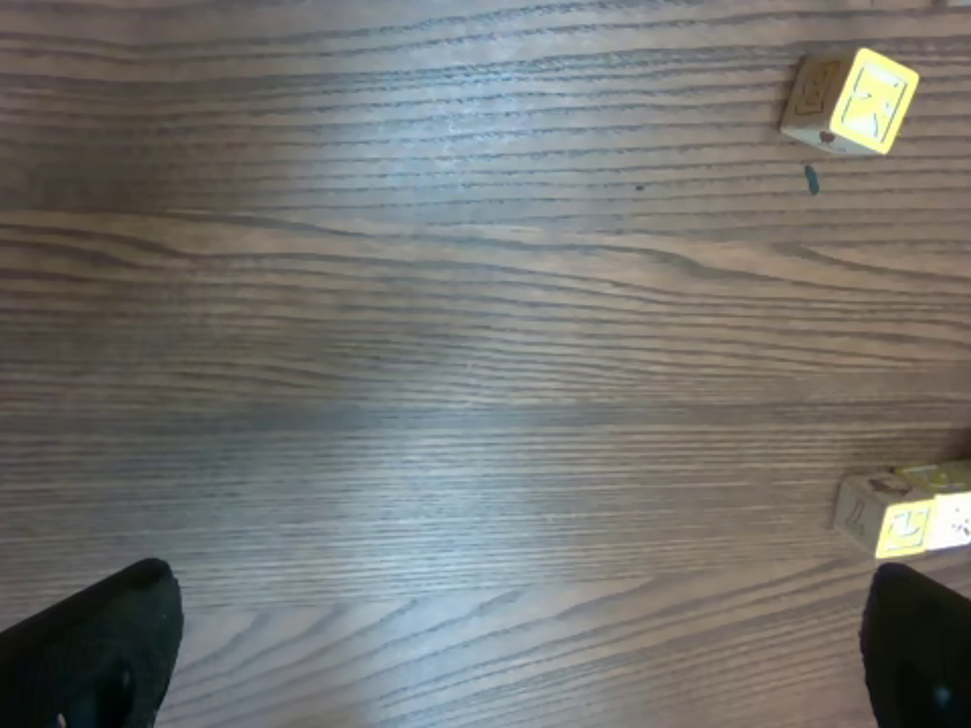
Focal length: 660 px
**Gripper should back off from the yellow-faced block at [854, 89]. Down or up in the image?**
Down.

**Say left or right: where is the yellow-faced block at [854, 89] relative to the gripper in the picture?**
Right.

